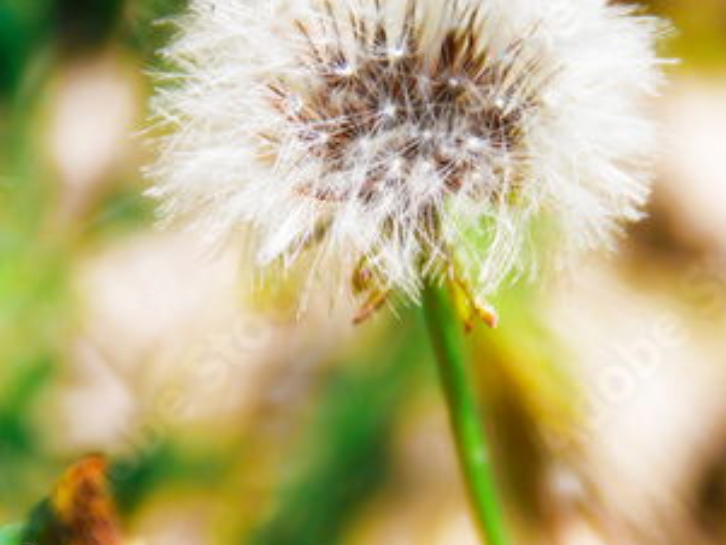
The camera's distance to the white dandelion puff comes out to 0.105 meters.
